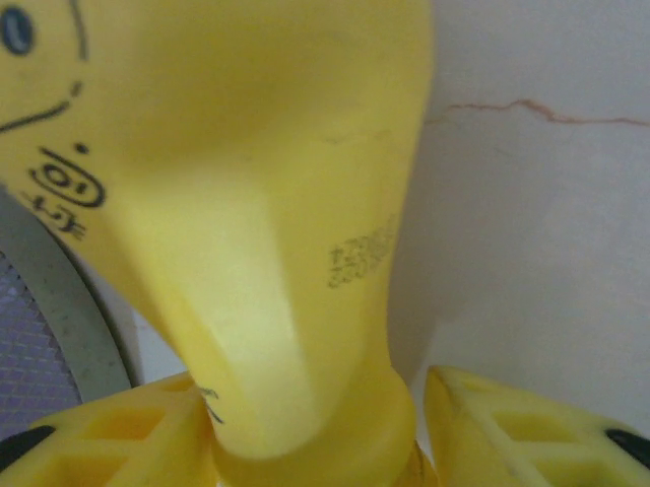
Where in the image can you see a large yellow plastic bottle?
(254,203)

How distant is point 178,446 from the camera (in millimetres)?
64

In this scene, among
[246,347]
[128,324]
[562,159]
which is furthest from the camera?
[128,324]

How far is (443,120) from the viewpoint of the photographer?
8.5cm

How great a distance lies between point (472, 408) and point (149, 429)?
0.058 meters

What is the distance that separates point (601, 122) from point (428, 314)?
0.173 feet

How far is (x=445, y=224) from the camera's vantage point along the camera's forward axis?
8.9 cm

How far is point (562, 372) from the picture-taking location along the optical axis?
8.8 centimetres

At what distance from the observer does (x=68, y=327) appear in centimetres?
12.2

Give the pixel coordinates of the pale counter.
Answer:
(538,203)

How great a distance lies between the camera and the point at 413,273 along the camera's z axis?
94 mm

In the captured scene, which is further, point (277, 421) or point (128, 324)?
point (128, 324)

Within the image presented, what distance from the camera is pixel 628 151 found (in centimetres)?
7.6

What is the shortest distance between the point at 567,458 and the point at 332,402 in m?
0.036

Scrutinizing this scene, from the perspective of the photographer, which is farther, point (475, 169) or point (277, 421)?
point (475, 169)

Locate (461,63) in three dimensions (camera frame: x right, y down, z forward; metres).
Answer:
(0.029, -0.037, 0.082)

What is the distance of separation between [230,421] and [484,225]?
0.064 m

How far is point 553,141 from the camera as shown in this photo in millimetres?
80

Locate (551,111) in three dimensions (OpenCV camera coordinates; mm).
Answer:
(45, -26, 79)

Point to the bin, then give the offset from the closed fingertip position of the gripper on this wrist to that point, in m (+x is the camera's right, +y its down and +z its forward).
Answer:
(71, 315), offset (-0.080, -0.011, 0.029)
